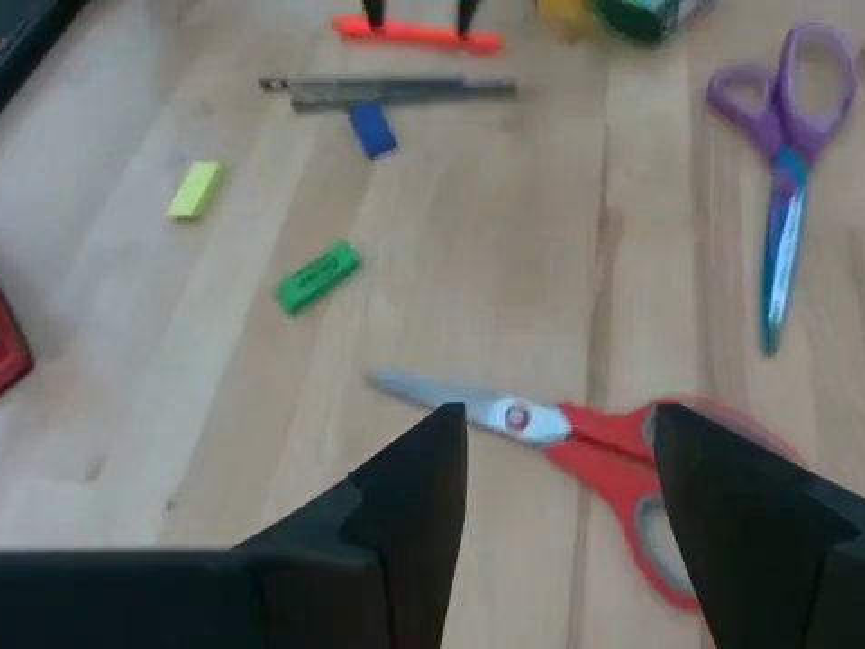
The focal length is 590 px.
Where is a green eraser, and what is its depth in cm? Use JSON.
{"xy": [312, 280], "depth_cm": 31.4}
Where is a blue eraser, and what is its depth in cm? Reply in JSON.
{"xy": [368, 119], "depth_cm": 37.1}
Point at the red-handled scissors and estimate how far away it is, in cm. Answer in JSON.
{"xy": [597, 442], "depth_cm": 23.9}
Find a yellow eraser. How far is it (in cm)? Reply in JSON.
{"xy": [204, 177], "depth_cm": 37.3}
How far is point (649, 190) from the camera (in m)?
0.309
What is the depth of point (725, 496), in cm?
7.9
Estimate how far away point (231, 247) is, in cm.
34.5
